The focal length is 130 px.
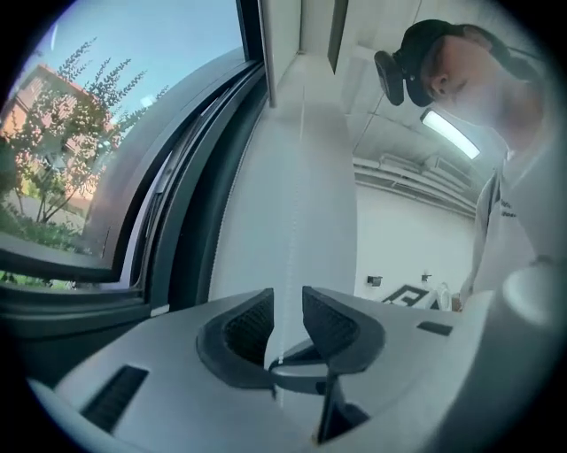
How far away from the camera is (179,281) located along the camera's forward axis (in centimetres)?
15.7

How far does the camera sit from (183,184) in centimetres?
15.5

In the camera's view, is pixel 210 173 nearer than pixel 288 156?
Yes

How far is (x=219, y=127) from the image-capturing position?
0.649 ft

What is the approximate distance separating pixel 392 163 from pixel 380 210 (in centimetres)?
70.6

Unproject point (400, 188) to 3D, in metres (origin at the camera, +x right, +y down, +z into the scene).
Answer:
(1.929, -0.606, 1.771)

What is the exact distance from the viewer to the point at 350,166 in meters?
0.24

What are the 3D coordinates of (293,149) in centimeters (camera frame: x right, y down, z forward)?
(1.9, -15.7, 25.3)

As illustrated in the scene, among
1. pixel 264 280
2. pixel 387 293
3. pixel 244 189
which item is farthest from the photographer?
pixel 387 293

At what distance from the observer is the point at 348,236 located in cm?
20.1

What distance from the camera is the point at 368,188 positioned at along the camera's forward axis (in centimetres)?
188.4

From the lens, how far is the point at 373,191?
1.87m

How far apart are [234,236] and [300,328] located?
0.18 m

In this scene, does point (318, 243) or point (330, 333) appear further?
point (318, 243)

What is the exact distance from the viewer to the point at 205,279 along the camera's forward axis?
172mm

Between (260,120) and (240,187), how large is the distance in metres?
0.20

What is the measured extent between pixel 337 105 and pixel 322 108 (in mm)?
57
